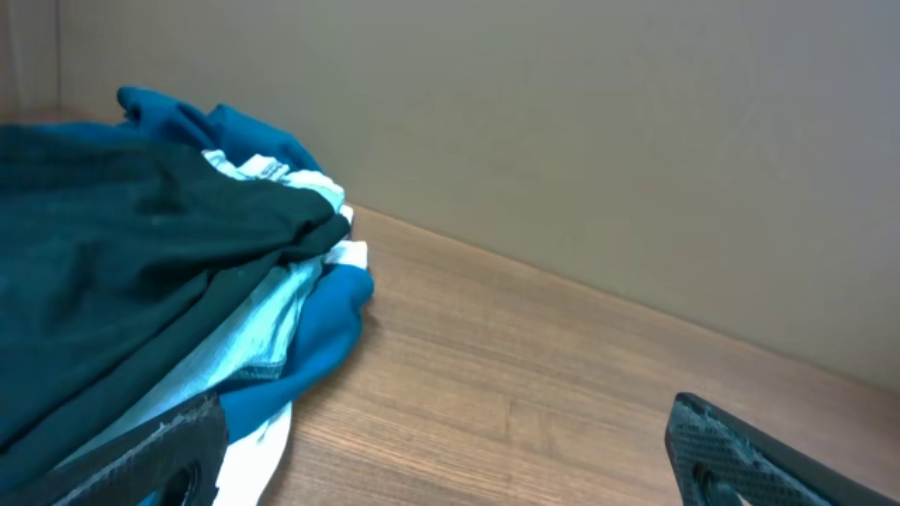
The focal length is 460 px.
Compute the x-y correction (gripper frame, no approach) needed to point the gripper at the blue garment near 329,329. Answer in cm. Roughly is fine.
It's 9 centimetres left and 13 centimetres down.

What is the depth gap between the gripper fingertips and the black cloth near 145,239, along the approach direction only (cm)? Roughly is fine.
Roughly 22 centimetres.

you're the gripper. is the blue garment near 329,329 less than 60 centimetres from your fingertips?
yes

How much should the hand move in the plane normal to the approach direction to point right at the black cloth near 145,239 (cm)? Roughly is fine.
Shift 21 centimetres left and 6 centimetres down.

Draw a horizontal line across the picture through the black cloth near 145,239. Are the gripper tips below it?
Yes.

